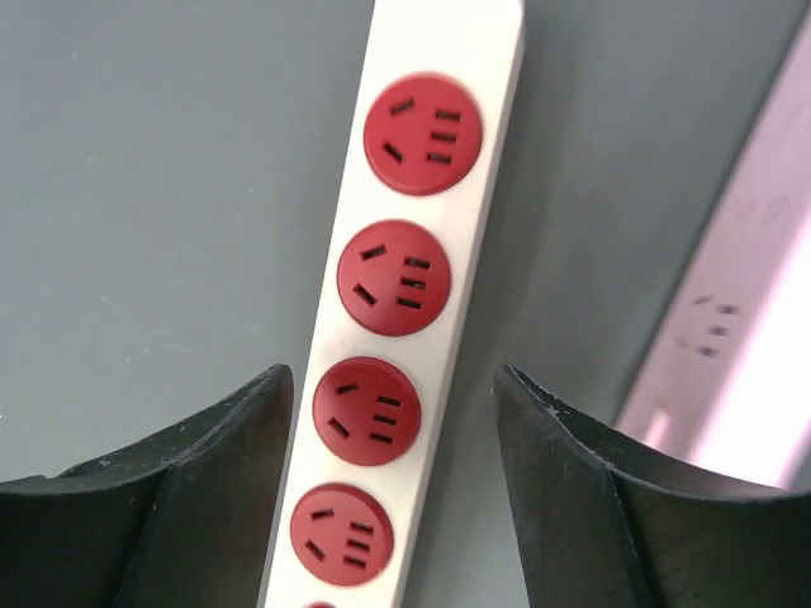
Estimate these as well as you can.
The cream power strip at (444, 60) sits 0.10 m from the gripper's fingertips.
The lateral move that lines the hand up with the socket strip at (463, 41) is 0.02 m to the right.
Measured along the approach axis, the fingertips are short of the socket strip at (463, 41) by 0.08 m.
